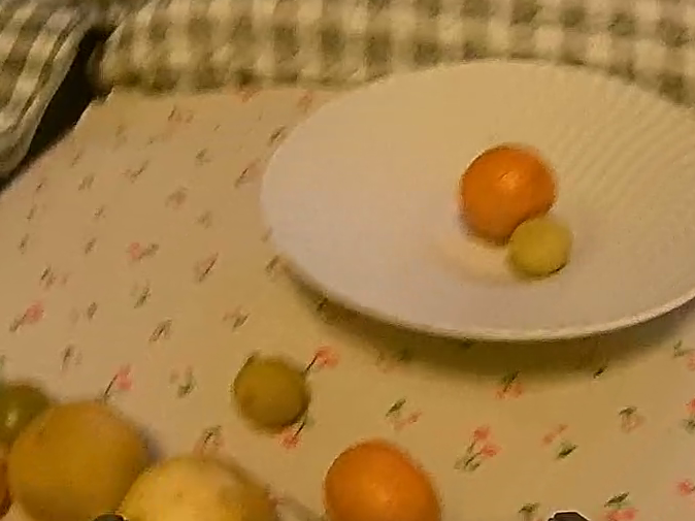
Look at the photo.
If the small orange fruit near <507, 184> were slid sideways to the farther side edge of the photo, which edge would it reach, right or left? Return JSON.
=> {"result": "left"}
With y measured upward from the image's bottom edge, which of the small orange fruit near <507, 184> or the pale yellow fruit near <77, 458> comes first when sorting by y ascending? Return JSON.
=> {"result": "the pale yellow fruit"}
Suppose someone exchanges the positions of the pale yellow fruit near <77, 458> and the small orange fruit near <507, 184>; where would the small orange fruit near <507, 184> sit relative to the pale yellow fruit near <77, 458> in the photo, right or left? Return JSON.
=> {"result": "left"}
